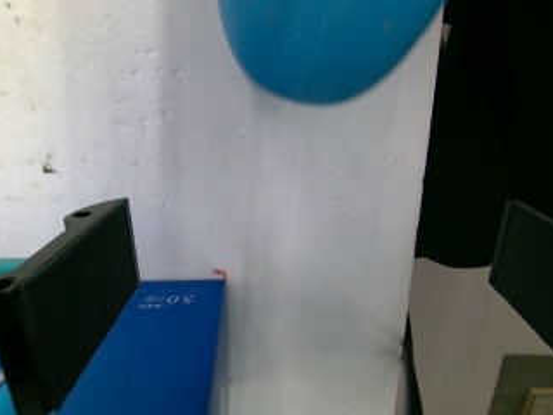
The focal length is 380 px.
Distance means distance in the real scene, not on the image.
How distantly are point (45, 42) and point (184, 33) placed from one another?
8.3cm

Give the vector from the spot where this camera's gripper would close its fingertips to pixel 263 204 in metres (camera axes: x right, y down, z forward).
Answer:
(-0.020, -0.009, 0.151)

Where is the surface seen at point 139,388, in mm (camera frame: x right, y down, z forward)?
(-64, 84, 174)

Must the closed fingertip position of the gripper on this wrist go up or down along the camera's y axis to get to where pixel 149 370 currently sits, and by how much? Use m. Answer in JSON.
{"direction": "down", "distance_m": 0.073}

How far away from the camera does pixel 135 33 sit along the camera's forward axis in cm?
22.9

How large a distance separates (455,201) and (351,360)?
7.02 inches

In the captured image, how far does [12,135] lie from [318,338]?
258 millimetres

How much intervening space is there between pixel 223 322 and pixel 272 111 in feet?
0.466

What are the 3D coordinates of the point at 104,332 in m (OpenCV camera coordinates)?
(-0.038, 0.028, 0.084)

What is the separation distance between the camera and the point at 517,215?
90 millimetres

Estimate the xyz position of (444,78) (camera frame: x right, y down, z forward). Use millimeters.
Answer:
(151, -115, 333)

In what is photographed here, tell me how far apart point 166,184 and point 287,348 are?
0.519ft

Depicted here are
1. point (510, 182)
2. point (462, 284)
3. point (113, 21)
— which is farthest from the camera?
point (462, 284)

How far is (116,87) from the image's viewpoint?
237 mm

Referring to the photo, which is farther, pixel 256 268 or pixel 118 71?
pixel 256 268

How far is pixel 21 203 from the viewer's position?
0.253 meters

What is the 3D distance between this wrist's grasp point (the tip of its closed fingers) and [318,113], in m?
0.154

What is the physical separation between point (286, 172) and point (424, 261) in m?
0.870

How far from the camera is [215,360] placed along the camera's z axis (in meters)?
0.195

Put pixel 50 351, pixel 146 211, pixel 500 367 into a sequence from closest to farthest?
1. pixel 50 351
2. pixel 146 211
3. pixel 500 367

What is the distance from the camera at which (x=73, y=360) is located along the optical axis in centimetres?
7.2

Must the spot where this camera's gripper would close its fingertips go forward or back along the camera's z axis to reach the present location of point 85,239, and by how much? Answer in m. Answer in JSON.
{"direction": "back", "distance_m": 0.036}

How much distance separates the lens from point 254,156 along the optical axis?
0.836ft

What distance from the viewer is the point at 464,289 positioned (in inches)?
41.21

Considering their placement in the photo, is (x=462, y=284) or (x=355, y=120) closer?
(x=355, y=120)

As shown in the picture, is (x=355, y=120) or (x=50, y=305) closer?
(x=50, y=305)

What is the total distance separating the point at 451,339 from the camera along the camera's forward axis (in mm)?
1089
